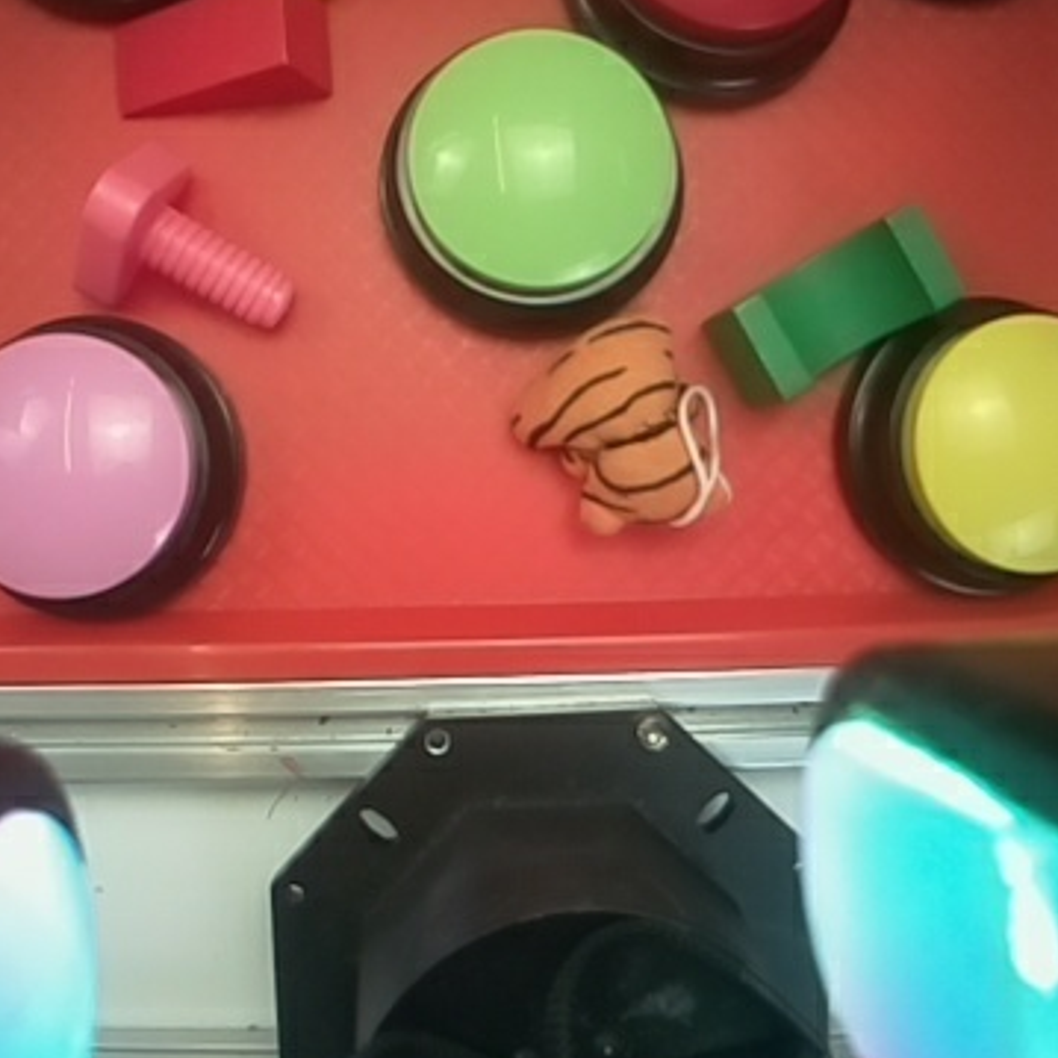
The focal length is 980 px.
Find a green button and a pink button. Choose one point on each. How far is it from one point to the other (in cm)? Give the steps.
Green button: at (534, 169), depth ≈ 25.3 cm
Pink button: at (75, 467), depth ≈ 25.2 cm
Offset across the image ≈ 14.3 cm
Depth offset = 25.3 − 25.2 = 0.1 cm
Total distance = √(offset across the image² + depth offset²) = √(14.3² + 0.1²) = 14.3 cm
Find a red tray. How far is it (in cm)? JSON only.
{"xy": [390, 561], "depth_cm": 28.3}
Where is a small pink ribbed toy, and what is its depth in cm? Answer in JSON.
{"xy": [169, 246], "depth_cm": 26.2}
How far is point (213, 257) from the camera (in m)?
0.27
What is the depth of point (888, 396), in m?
0.27
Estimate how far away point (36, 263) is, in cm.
28.6
